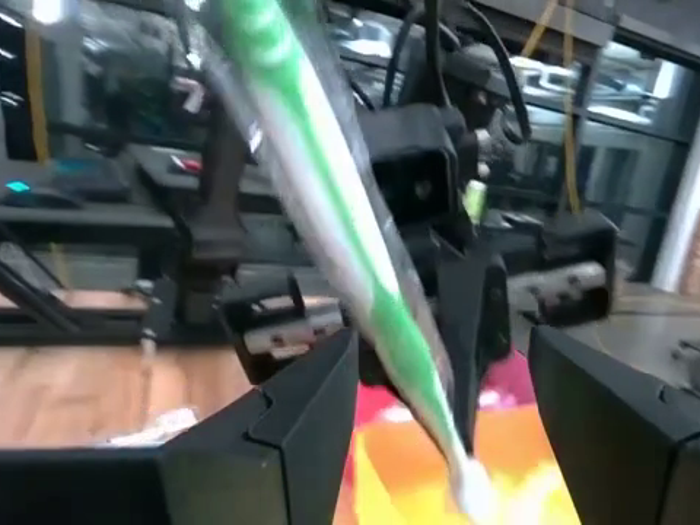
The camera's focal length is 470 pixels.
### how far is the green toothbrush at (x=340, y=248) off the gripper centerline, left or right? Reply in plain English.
Just about 2.7 cm to the left.

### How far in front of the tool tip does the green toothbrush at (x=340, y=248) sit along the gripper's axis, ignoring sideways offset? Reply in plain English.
1.6 cm.

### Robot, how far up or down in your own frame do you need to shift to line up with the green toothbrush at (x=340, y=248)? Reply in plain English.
Around 1.7 cm up, I think.

